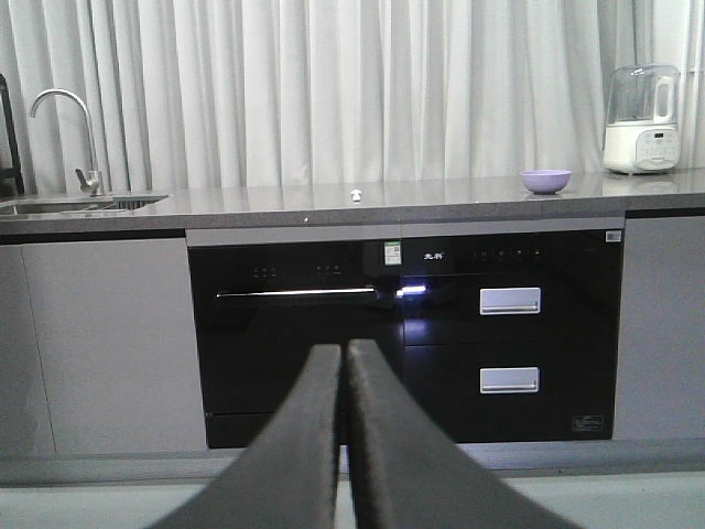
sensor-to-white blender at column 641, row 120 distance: 1.83 m.
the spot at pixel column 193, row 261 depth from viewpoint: 1.50 m.
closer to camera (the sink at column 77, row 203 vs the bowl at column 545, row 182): The bowl.
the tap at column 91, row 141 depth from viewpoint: 2.01 m.
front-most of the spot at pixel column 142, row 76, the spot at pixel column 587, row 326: The spot at pixel column 587, row 326.
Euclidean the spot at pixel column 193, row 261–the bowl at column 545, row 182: 0.98 m.
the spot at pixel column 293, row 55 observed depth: 1.98 m.
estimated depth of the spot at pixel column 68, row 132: 2.07 m.
